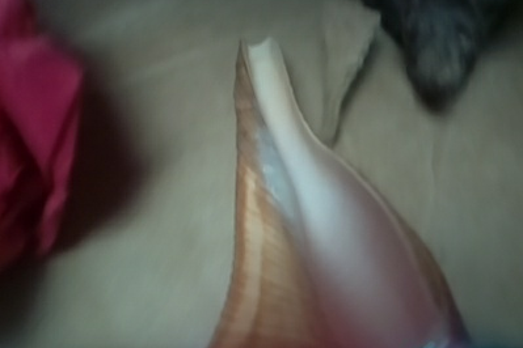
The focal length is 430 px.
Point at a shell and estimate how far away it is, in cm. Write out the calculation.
Position in the image: (338, 331)
Endpoints: (230, 286), (458, 319)
Span in pixels = √((458 - 230)² + (319 - 286)²) = 230 px
True span ≈ 3.8 cm
Distance = focal length × true span / span in pixels = 430 × 3.8 / 230 = 7.1 cm
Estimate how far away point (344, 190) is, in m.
0.07
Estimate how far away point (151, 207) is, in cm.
7.3
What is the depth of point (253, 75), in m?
0.07
